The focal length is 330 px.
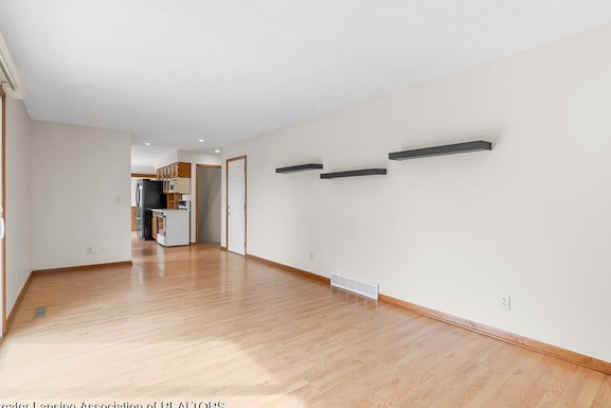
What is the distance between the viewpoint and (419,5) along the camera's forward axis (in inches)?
84.8

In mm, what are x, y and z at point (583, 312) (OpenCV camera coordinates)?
(2109, 818, 2561)

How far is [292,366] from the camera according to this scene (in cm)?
244

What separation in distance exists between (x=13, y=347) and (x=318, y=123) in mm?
4291

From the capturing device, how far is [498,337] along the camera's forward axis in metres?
2.99

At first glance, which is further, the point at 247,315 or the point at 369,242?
the point at 369,242

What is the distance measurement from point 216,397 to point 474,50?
332 centimetres

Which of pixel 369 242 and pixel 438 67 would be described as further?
pixel 369 242

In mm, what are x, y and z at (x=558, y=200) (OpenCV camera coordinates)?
(2012, -27, 2672)

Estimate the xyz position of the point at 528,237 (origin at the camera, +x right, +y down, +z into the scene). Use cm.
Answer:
(189, 29, 283)

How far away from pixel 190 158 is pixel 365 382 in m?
7.56

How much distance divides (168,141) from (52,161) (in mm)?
2231

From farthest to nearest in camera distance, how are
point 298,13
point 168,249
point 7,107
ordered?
point 168,249 → point 7,107 → point 298,13

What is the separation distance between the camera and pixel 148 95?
3825mm

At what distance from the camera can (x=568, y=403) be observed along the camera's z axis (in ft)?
6.88

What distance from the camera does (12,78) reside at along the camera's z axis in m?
2.72

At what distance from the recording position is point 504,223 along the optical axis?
2971 millimetres

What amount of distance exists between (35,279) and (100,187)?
5.57ft

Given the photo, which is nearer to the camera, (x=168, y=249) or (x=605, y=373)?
(x=605, y=373)

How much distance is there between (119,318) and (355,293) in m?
2.77

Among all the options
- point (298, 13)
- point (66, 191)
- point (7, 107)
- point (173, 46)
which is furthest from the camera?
point (66, 191)

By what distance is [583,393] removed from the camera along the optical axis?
7.20 feet

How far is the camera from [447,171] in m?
3.36
